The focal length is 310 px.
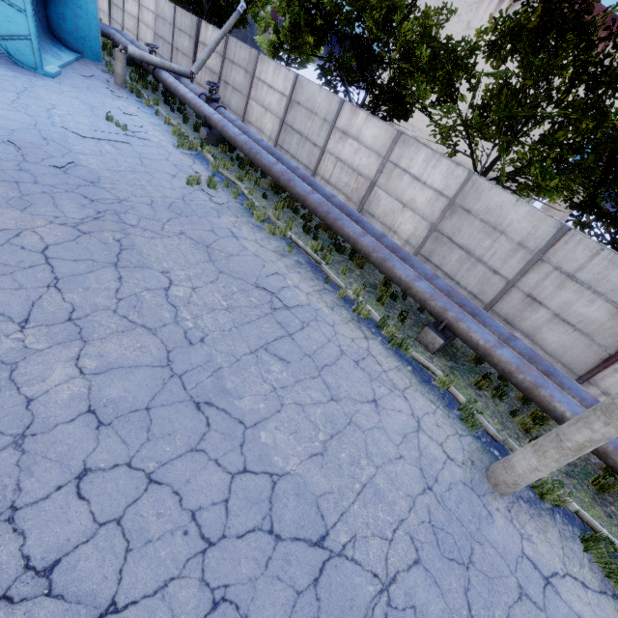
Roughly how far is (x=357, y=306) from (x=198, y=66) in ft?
52.2

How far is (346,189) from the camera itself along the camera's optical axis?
1230 centimetres

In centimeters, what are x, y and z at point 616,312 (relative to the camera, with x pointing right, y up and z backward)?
(745, -8, -749)

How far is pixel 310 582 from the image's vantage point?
342 cm

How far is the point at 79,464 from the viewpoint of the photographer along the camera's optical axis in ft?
11.1

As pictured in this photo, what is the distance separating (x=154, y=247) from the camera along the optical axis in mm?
6695

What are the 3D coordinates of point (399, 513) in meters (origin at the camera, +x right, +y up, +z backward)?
(1.29, -2.92, -4.42)

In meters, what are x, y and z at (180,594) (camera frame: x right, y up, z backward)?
(-1.23, -2.73, -2.96)

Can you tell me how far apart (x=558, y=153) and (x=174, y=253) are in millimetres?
10695

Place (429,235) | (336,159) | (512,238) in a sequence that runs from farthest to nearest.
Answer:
(336,159) > (429,235) > (512,238)

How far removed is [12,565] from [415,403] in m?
5.97

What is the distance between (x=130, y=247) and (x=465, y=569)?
25.8 ft

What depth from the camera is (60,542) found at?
290cm

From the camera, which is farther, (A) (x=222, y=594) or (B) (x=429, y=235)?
(B) (x=429, y=235)

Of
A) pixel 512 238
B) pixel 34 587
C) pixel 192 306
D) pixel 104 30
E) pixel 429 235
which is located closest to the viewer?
pixel 34 587

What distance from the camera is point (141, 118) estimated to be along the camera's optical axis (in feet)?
41.1

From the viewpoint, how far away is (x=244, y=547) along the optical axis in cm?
343

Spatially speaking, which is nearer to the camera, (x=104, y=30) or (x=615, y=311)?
(x=615, y=311)

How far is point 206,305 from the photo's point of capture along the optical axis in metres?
6.00

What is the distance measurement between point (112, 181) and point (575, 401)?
1185 centimetres

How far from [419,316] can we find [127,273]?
7559mm

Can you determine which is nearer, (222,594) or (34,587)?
(34,587)

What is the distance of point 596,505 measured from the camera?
6137mm
